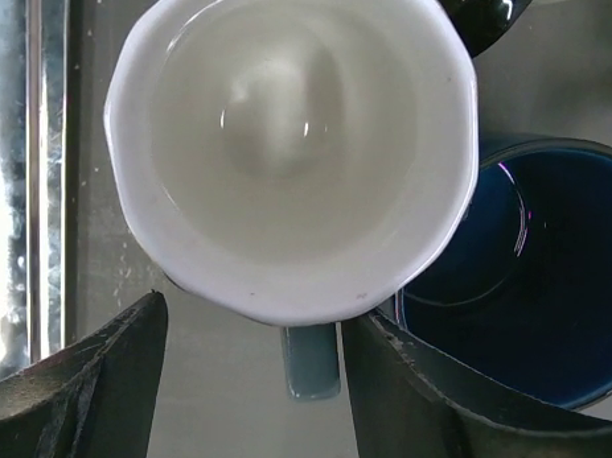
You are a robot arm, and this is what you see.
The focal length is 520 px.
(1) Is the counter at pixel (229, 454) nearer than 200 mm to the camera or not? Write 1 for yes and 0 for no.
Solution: 0
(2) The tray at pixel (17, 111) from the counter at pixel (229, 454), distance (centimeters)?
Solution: That's roughly 19.0 cm.
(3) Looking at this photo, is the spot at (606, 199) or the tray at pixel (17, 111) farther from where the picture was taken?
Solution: I'd go with the tray at pixel (17, 111).
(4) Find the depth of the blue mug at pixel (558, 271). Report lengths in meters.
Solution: Roughly 0.212 m.
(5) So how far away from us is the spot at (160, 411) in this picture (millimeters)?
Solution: It's 248 mm away.
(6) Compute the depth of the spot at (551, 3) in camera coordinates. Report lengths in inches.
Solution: 7.9 in, roughly.
